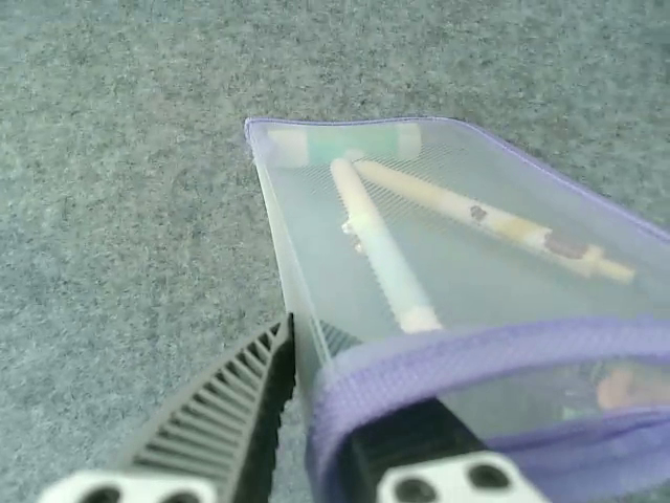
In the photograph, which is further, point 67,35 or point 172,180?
point 67,35

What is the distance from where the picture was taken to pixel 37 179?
0.904 ft

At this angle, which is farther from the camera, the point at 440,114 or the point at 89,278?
the point at 440,114

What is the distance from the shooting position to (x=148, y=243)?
10.47 inches

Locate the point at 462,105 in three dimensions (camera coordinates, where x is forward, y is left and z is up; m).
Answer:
(0.287, -0.078, 0.089)

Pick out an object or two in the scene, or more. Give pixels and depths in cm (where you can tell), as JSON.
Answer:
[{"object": "green-and-white stick", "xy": [345, 143], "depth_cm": 26.1}, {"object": "cream pencil", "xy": [491, 220], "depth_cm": 24.2}, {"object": "white pen", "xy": [379, 242]}]

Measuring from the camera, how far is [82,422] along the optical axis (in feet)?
0.80

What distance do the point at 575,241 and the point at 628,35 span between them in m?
0.16

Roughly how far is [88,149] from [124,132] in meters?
0.02

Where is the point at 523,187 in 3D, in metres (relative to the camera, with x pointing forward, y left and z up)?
(0.254, -0.102, 0.035)

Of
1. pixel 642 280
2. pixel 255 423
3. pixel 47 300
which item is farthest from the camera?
pixel 47 300

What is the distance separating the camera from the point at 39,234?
0.27 metres

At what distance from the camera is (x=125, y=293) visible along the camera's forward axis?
0.26m

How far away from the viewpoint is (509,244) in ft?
0.78

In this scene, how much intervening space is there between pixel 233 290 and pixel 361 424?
18.3 centimetres

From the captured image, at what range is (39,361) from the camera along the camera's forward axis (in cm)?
25.1

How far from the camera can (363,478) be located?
0.254ft

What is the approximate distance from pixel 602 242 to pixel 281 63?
210 millimetres
